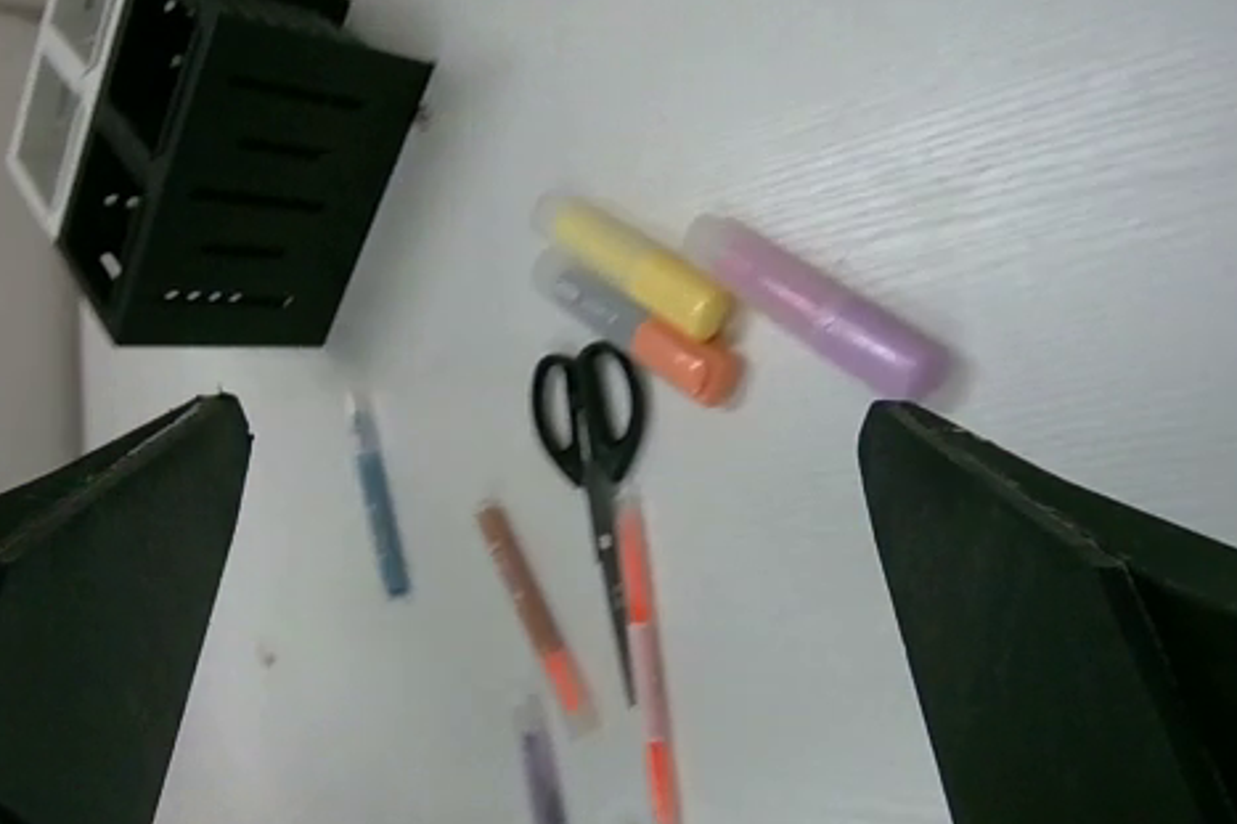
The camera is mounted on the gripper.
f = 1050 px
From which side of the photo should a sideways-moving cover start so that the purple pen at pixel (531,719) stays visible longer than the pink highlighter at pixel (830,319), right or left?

Right

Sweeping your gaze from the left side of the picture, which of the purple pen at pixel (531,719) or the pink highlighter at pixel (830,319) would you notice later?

The pink highlighter

